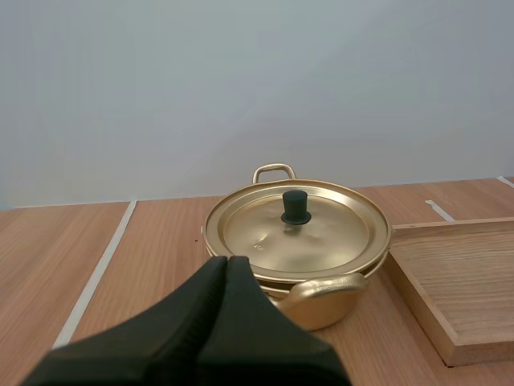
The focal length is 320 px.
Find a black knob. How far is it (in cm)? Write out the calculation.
Pixel: (295, 215)
Edges: (296, 190), (296, 224)
Size in pixels = 224 - 190 = 34 px
Actual size: about 3.1 cm
Distance = focal length * actual size / size in pixels = 320 * 3.1 / 34 = 29.2 cm
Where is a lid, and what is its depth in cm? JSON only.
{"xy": [300, 229], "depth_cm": 27.5}
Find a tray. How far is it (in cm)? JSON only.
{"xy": [450, 269], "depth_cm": 32.3}
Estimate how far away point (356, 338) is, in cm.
26.4
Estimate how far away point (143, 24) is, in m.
0.380
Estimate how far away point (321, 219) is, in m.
0.291
